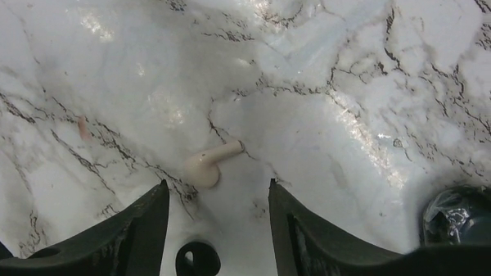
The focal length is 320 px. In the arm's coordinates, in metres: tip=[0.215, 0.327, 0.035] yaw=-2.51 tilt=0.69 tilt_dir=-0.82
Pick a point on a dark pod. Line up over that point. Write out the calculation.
Dark pod: pixel (197, 262)
Spot straight below the gripper: (223, 179)
Error right in the picture ≈ -0.014 m
Error up in the picture ≈ -0.044 m
Picture right, in the arm's axes = (cos(yaw), sin(yaw)) = (cos(-2.51), sin(-2.51)) = (-0.807, -0.590)
Picture up, in the arm's axes = (-sin(yaw), cos(yaw)) = (0.590, -0.807)
Move = error right * picture right + error up * picture up = -0.014 * (-0.807, -0.590) + (-0.044) * (0.590, -0.807) = (-0.015, 0.044) m
New position = tip + move = (0.215, 0.327) + (-0.015, 0.044) = (0.200, 0.371) m
Distance to move = sqrt((-0.015)^2 + 0.044^2) = 0.046 m
Lined up before moving (within 0.02 m)? 0.046 >= 0.02, so no
